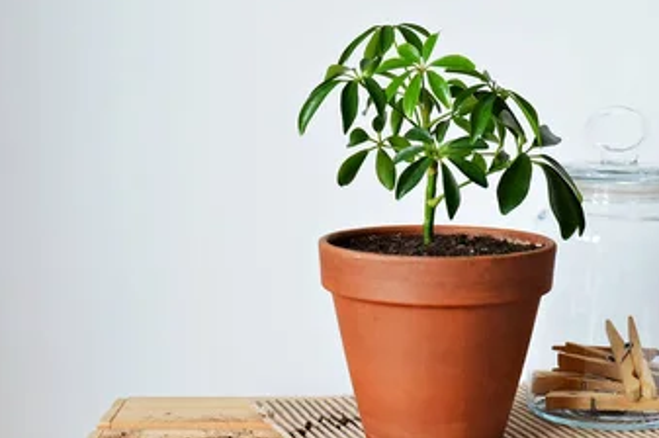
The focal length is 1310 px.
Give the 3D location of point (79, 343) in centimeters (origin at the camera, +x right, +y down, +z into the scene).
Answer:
(-29, 14, 150)

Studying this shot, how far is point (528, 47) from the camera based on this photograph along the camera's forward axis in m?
1.47

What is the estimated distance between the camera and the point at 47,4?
147 centimetres

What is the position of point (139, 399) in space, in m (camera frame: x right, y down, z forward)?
(-0.20, 0.19, 1.35)

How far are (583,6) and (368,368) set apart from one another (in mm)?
574

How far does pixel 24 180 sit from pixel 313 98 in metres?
0.51

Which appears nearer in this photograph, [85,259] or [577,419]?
[577,419]

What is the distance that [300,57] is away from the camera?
147 centimetres

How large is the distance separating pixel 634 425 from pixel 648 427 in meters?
0.01

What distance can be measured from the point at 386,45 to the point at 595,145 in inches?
15.2

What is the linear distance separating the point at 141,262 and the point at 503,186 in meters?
0.58

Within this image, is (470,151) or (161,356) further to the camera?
(161,356)

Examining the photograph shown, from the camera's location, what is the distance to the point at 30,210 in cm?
149

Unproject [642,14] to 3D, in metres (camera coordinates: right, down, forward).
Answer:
(0.35, -0.23, 1.46)

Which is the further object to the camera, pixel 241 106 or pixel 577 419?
pixel 241 106

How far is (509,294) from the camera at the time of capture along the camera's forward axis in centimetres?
106

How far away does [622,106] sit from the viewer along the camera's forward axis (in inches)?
56.6

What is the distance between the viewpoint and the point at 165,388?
1.51 m

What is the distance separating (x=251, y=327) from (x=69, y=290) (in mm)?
210

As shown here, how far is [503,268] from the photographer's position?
1.05m

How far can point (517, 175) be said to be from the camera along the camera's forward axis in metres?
1.06
